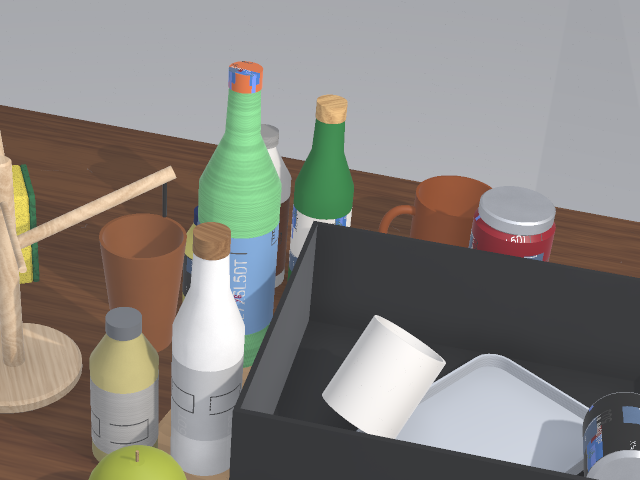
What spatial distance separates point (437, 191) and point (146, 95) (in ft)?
6.63

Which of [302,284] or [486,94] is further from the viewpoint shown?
[486,94]

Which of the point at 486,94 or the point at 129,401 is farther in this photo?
the point at 486,94

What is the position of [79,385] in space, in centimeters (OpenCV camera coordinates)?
(-22.7, 13.7, 113.4)

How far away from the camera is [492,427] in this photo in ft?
3.67

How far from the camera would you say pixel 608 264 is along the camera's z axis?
1.39m

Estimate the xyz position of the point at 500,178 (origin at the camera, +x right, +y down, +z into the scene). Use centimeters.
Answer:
(44.9, -15.3, 299.4)

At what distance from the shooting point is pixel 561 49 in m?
3.73

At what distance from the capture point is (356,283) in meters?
1.21

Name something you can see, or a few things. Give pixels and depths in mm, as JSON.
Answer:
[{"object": "bottle", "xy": [123, 385], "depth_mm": 994}, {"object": "cup", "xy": [145, 275], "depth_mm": 1055}]

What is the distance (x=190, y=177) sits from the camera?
4.868 ft

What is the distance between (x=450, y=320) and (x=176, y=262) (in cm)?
30.0

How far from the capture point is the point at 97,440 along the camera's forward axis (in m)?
1.04

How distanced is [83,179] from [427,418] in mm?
566

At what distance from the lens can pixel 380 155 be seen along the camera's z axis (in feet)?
10.00

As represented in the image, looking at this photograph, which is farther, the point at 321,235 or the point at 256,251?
the point at 321,235

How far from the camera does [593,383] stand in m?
1.19

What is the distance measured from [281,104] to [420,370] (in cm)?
227.0
